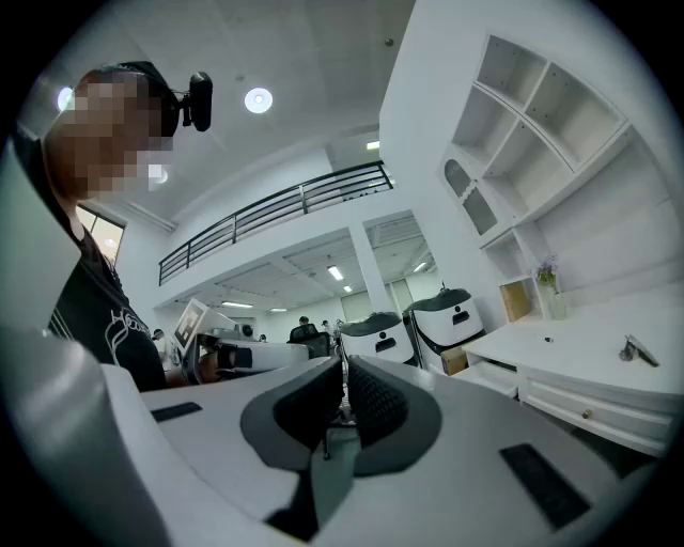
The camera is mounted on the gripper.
Prompt: Looking at this photo, what's the depth of point [350, 155]?
Response: 3.29 meters

Prompt: Straight-line distance, point [453, 153] to point [264, 248]?
Response: 2.60 meters

Prompt: Work out how far point [264, 248] is from the camera's viewpoint.
Response: 2.43 meters

Prompt: How far does the camera sit from point [453, 153]?
Response: 0.76 meters

Prompt: how about point [359, 176], is it farther than 1 meter from the camera
Answer yes or no.
Response: yes

Prompt: Work out how far point [207, 316] is from the camera's viewpoint.
Response: 0.15 meters

Prompt: Estimate the distance from the camera to point [404, 202].
Response: 2.28 meters

Prompt: What's the z-distance of point [302, 349] from the camera?
Response: 0.15 meters

